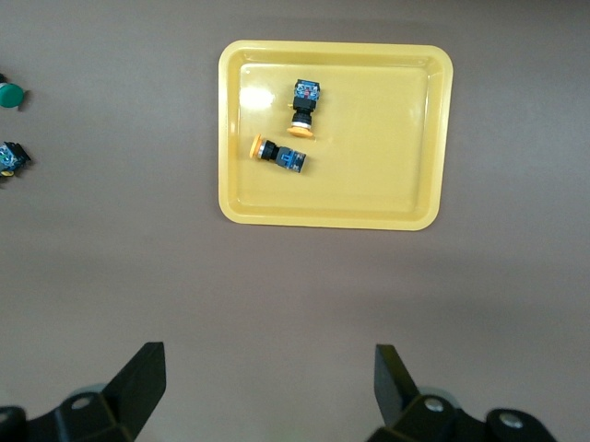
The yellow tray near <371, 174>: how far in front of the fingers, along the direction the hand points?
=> 40.2 centimeters.
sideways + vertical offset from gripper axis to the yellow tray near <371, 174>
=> Right: 13.0 centimeters and up: 8.8 centimeters.
